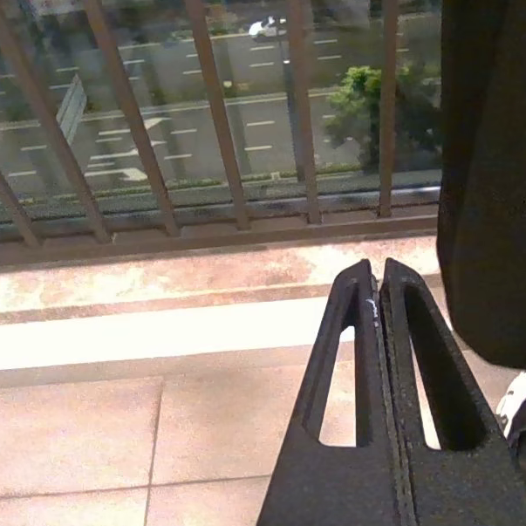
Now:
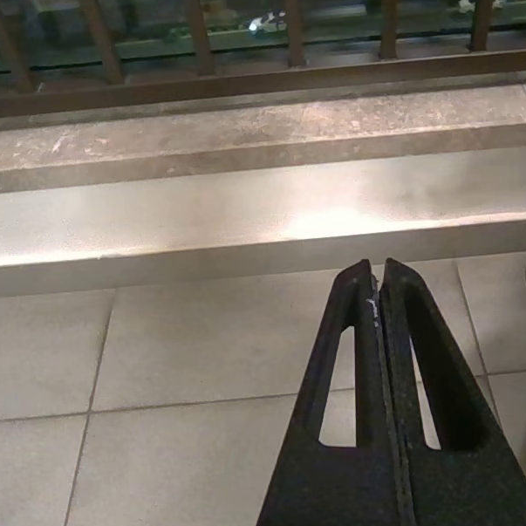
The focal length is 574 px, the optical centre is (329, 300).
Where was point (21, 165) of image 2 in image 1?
[100, 300]
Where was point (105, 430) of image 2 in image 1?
[163, 501]
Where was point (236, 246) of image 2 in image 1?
[263, 348]
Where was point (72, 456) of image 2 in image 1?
[139, 522]
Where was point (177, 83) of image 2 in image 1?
[221, 234]
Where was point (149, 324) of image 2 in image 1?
[193, 410]
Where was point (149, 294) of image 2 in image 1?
[191, 383]
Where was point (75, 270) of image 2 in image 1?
[132, 365]
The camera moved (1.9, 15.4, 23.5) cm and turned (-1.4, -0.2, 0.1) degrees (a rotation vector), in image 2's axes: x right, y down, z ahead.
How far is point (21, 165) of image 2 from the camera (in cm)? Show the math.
Match in image 1: (100, 300)
Lens distortion: small
Without the rotation = (100, 300) rotated by (1.4, 0.2, -0.1) degrees = (102, 286)
Disparity in y = 286 − 165 = 121 px
Pixels from centre = 286 − 300 = -14 px
Depth = (focal length × move down − pixels from centre × move ahead) ÷ disparity = (574 × 15.4 − (-14) × 23.5) ÷ 121 = (8839.6 − (-329)) ÷ 121 = 9168.6 ÷ 121 = 75.8 cm
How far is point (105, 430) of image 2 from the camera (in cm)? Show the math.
Match in image 1: (163, 501)
Lens distortion: small
Without the rotation = (163, 501) rotated by (1.4, 0.2, -0.1) degrees = (167, 485)
Disparity in x = 167 − 105 = 62 px
Pixels from centre = 167 − 329 = -162 px
Depth = (focal length × move right − pixels from centre × move ahead) ÷ disparity = (574 × 1.9 − (-162) × 23.5) ÷ 62 = (1090.6 − (-3807)) ÷ 62 = 4897.6 ÷ 62 = 79.0 cm
